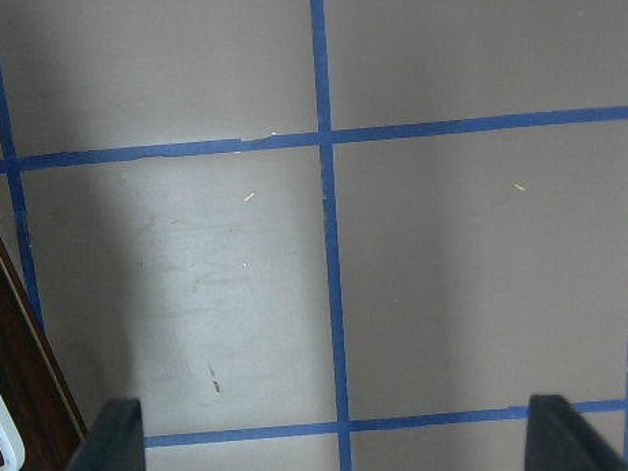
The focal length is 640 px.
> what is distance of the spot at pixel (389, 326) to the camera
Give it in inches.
Looks like 20.0 inches.
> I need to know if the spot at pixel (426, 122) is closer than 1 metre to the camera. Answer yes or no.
yes
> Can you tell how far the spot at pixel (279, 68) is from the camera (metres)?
I'd estimate 0.467 metres.
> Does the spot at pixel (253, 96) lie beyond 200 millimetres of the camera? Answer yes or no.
yes
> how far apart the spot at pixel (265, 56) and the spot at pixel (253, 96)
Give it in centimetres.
Just about 2.9 centimetres.
